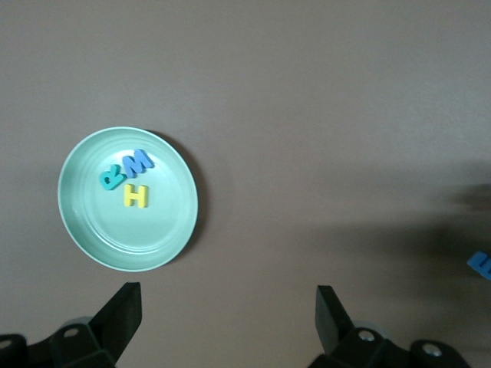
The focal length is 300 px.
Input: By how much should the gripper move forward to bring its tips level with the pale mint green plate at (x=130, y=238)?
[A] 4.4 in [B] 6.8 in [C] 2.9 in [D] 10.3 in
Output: D
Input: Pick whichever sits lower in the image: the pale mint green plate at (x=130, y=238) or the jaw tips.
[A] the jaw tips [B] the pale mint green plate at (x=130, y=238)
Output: A
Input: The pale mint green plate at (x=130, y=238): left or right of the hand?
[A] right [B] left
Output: B
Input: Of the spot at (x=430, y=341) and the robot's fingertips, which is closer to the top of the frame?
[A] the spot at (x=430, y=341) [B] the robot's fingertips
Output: B
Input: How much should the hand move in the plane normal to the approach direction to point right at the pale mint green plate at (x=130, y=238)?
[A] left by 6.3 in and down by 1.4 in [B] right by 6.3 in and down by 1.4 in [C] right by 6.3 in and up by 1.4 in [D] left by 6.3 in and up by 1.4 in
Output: A
